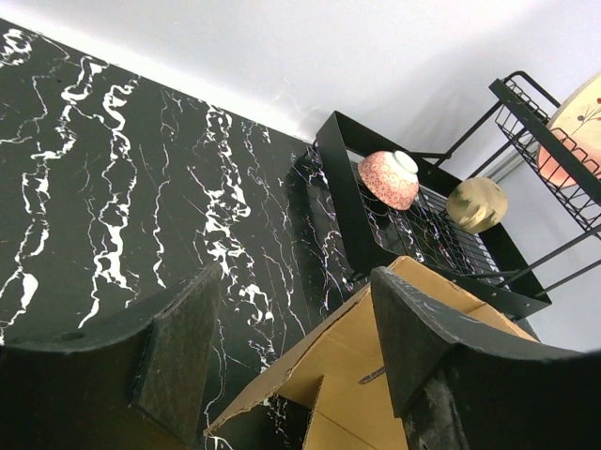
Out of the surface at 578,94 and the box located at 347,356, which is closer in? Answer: the box located at 347,356
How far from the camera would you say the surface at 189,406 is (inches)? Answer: 4.3 in
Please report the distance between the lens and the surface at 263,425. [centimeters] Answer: 28.6 cm
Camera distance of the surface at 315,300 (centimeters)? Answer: 40.4 cm
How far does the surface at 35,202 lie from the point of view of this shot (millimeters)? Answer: 297 mm
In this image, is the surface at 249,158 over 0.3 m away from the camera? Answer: yep
